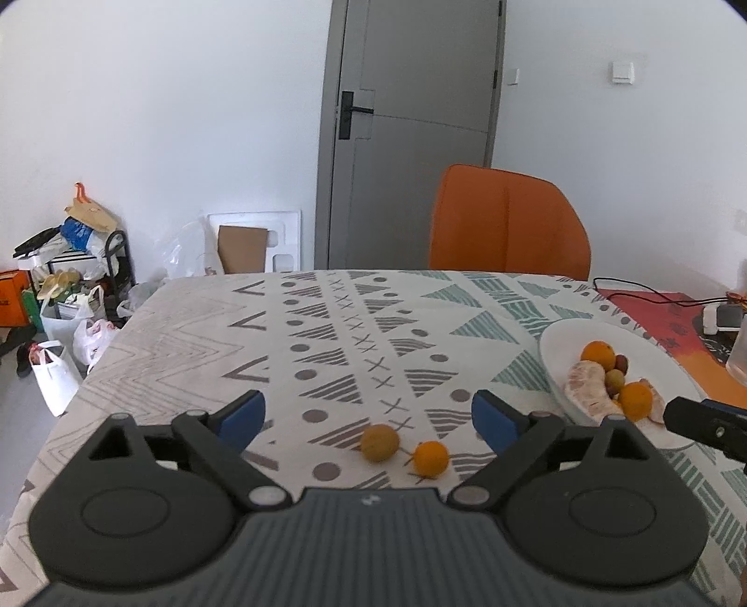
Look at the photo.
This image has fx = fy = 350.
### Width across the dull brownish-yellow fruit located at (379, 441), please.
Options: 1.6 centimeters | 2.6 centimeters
2.6 centimeters

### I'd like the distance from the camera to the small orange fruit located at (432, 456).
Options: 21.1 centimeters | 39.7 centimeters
21.1 centimeters

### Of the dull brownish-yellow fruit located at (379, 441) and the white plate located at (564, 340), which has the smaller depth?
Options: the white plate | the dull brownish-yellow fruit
the dull brownish-yellow fruit

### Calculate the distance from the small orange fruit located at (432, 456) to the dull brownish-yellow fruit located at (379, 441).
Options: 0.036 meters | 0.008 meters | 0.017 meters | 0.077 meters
0.036 meters

